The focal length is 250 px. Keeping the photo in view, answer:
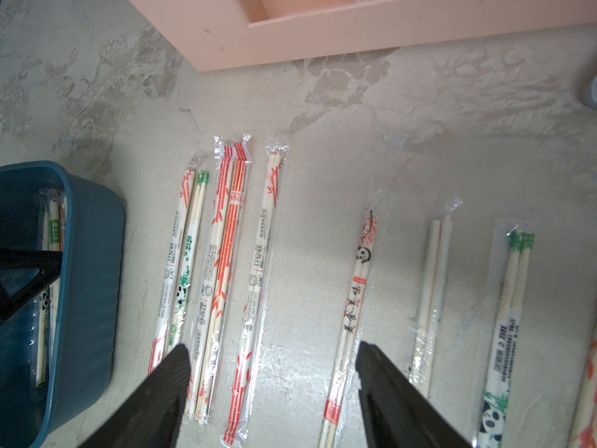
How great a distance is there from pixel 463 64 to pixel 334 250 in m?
0.16

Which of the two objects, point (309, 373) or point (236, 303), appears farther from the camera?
point (236, 303)

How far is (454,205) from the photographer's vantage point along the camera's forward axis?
0.19 meters

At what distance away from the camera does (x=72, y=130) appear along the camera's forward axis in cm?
30.9

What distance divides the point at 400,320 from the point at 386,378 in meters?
0.12

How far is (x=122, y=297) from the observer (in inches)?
10.24

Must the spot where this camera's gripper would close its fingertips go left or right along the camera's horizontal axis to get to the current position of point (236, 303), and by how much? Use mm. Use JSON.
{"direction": "left", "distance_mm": 49}

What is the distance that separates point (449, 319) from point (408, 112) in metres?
0.15

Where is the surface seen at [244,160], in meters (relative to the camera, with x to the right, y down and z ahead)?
(-0.053, -0.057, 0.236)

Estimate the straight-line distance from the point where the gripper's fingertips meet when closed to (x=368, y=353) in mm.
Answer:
34

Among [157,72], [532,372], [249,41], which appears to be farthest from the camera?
[157,72]

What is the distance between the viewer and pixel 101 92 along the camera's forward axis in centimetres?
30.1

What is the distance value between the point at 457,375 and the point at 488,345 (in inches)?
1.09

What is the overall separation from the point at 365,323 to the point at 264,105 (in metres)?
0.20

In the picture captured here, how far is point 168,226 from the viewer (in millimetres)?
254

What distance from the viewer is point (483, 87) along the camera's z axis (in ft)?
0.64

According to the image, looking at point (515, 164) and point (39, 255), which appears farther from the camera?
point (39, 255)

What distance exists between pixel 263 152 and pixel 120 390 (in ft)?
0.90

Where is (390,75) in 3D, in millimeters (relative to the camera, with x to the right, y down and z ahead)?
(74, -113, 213)

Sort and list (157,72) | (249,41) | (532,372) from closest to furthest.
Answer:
(532,372) → (249,41) → (157,72)

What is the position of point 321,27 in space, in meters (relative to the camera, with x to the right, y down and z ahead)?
(0.016, -0.140, 0.193)

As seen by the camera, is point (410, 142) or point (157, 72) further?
point (157, 72)

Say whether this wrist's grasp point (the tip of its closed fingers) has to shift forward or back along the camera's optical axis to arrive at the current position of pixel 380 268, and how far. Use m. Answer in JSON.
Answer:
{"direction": "forward", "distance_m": 0.105}

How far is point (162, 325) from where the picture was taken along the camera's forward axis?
239mm

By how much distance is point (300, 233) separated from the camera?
0.22m

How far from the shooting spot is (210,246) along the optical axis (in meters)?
0.23

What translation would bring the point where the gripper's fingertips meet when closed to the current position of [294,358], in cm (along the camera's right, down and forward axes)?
(0.4, 5.3, 11.3)
